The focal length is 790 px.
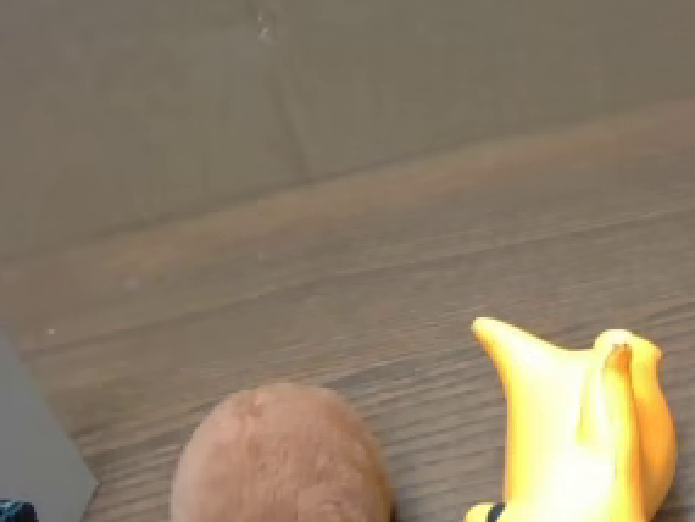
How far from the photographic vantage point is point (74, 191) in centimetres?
65.1

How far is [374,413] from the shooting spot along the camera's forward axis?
1.257 ft

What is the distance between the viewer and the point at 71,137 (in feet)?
2.06

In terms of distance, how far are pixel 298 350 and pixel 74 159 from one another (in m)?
0.30

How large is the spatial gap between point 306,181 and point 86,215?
18.3 centimetres

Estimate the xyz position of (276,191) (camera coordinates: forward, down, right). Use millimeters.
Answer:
(641, -56, -55)

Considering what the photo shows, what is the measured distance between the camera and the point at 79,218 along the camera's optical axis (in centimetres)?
66.4

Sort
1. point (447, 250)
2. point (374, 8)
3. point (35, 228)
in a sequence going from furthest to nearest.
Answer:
point (35, 228) > point (374, 8) > point (447, 250)

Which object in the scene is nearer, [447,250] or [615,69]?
[447,250]

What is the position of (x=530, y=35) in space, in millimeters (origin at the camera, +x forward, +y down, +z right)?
(567, -164, 134)

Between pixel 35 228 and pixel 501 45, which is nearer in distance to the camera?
pixel 501 45

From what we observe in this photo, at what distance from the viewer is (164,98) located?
607 mm

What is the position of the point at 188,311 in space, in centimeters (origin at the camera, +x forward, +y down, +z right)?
(52.0, 3.2, -10.1)

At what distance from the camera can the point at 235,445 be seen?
0.26 meters

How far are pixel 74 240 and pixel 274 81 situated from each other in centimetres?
22.1

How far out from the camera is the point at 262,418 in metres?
0.27

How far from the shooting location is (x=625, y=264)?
16.66 inches

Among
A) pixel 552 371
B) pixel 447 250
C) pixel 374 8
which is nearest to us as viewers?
pixel 552 371

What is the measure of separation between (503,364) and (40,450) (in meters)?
0.21

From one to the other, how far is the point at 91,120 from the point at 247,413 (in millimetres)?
417

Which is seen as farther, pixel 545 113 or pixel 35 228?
pixel 35 228

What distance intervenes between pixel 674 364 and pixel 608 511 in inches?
5.83

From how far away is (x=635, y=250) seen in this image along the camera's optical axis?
43.1cm
